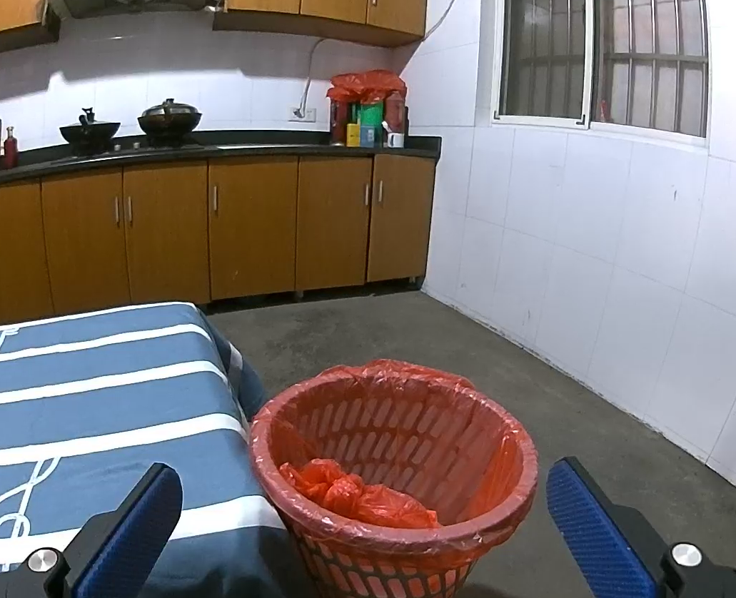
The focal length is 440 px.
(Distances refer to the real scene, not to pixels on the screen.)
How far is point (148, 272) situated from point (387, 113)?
1555 millimetres

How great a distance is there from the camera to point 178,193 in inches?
68.37

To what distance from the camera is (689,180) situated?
1084 millimetres

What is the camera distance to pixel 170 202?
68.34 inches

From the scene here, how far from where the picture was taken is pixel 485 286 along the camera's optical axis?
2.034m

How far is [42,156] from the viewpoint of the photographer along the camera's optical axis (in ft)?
5.805

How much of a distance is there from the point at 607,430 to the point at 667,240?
0.661m

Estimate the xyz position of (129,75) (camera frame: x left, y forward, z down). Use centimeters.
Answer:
(125.6, 188.2, -122.6)

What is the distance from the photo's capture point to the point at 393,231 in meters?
2.291

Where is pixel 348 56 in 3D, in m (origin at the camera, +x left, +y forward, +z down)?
(0.115, 2.408, -1.496)

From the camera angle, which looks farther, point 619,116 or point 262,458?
point 619,116

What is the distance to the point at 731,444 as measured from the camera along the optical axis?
0.969 metres

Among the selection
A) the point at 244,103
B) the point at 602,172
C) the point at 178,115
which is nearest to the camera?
the point at 602,172

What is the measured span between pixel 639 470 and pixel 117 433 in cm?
131.4

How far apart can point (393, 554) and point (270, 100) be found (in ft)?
8.116

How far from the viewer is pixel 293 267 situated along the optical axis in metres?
2.100

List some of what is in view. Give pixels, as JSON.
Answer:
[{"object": "red mesh trash basket", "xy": [402, 559]}]

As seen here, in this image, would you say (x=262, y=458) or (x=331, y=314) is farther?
(x=331, y=314)
